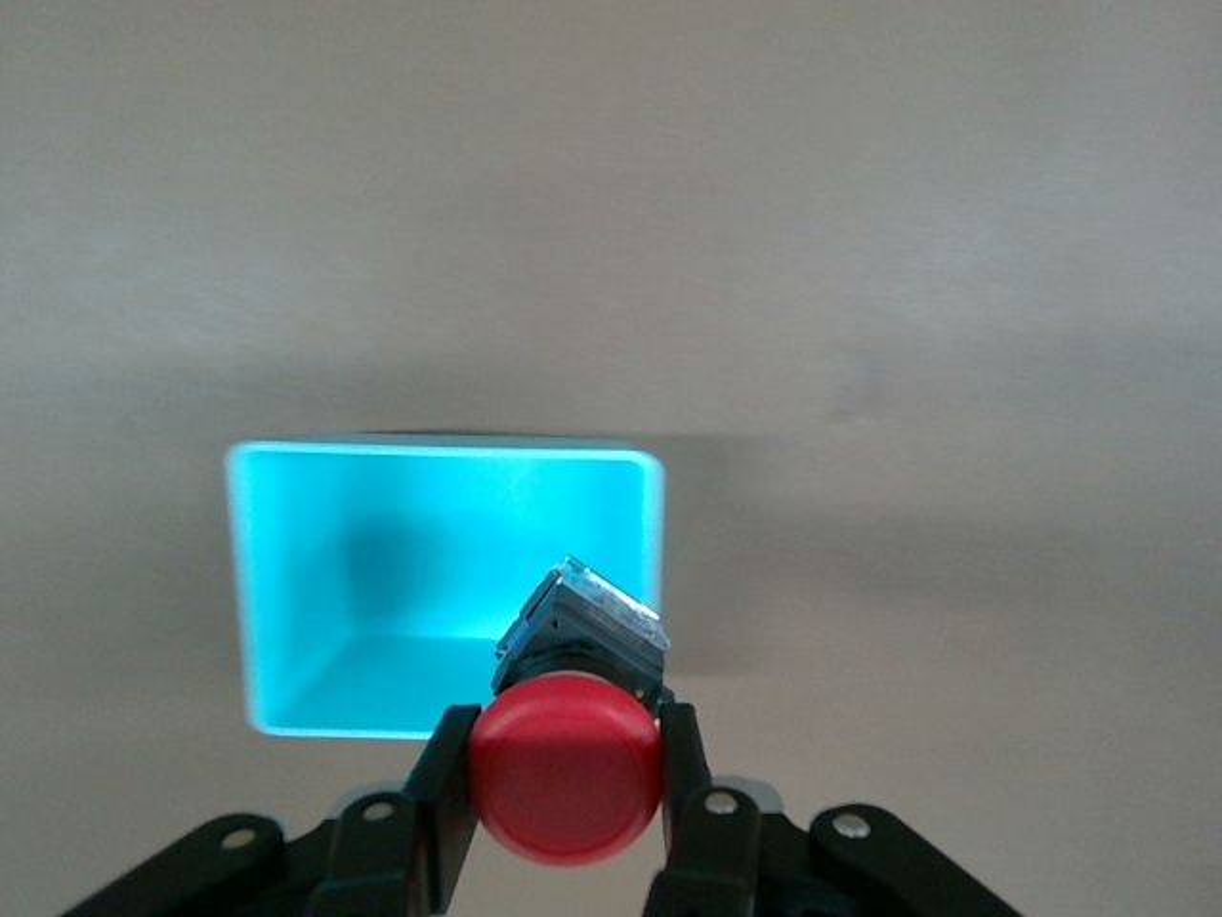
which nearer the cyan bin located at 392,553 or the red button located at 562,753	red button
